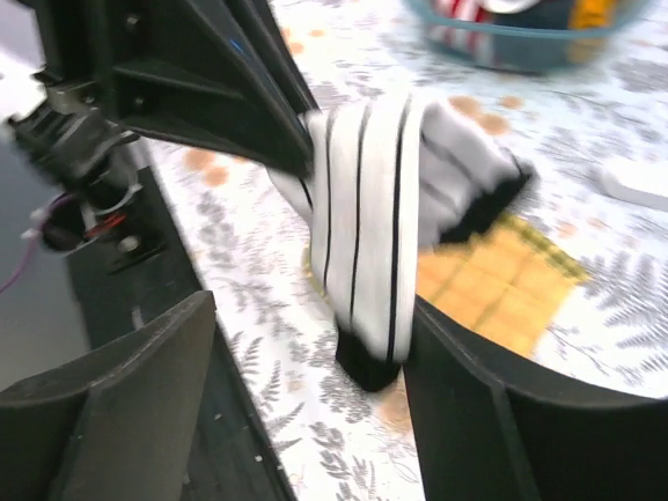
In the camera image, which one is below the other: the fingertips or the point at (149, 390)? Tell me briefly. The point at (149, 390) appears below the fingertips in the camera image.
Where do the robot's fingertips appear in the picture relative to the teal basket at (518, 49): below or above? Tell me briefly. In the picture, the robot's fingertips are below the teal basket at (518, 49).
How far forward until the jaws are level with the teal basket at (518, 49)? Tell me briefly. 37.7 centimetres from the fingertips.
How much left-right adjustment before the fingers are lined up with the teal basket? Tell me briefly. Probably 21.8 centimetres to the right.
